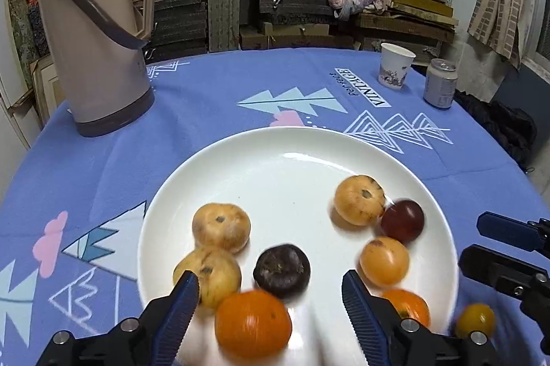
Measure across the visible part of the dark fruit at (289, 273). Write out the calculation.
Physical size ≈ 3.8 cm
Edge pixels: (259, 257), (307, 283)
Size in the image = √((307 − 259)² + (283 − 257)²) = 55 px
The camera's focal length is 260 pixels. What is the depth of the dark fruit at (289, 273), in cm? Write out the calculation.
Distance from the camera = focal length × physical size ÷ size in the image = 260 × 3.8 ÷ 55 = 18.0 cm
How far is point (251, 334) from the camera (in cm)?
12.7
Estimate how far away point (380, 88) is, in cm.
42.9
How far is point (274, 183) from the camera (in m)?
0.25
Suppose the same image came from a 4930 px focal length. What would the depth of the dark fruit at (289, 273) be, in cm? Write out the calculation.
Distance from the camera = focal length × physical size ÷ size in the image = 4930 × 3.8 ÷ 55 = 340.6 cm
